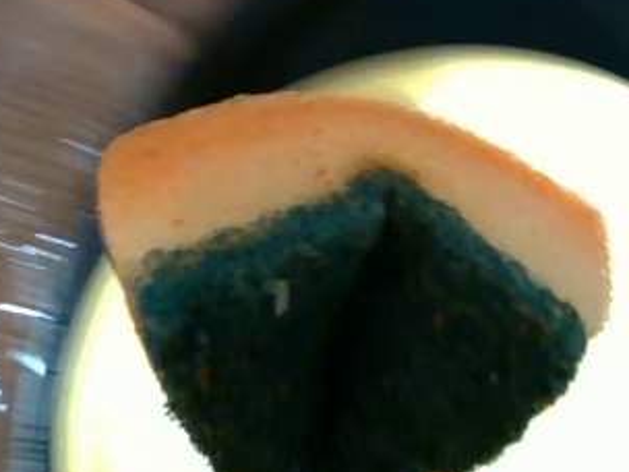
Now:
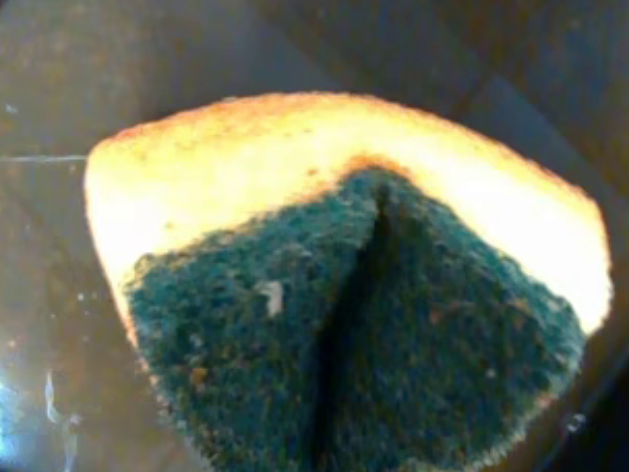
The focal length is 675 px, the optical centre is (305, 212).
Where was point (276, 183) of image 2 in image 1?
moved
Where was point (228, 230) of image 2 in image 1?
moved
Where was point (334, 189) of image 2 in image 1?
moved
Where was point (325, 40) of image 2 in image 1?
out of view
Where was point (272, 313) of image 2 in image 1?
moved
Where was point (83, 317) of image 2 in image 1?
out of view
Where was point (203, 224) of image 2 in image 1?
moved
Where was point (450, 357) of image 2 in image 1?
on the gripper
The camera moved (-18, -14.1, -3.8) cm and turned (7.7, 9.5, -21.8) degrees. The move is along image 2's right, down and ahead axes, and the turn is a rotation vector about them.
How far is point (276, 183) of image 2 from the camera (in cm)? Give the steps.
Same point in image 1: it moved, so can't triangulate
Estimated depth ≈ 6.8 cm
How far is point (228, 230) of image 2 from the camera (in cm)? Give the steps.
Same point in image 1: it moved, so can't triangulate
Estimated depth ≈ 6.5 cm
